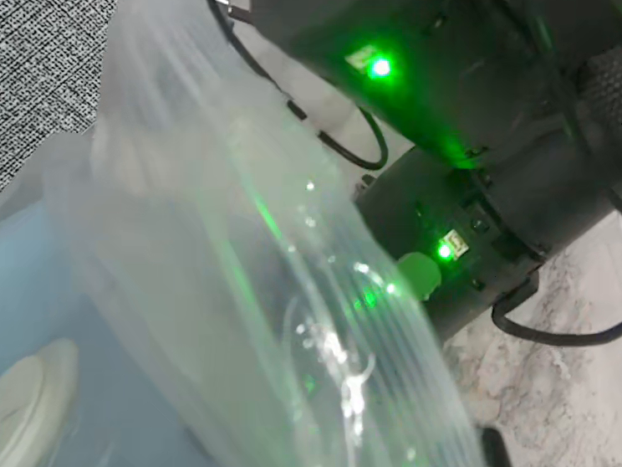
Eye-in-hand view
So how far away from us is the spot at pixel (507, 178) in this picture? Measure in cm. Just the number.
14.5
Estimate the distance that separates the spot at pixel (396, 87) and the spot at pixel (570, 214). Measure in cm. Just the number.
7.2
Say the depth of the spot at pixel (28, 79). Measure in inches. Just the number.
22.7
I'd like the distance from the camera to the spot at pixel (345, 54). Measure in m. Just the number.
0.102
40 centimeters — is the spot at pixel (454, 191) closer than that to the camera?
yes
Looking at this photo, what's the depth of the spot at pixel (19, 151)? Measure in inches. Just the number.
23.9
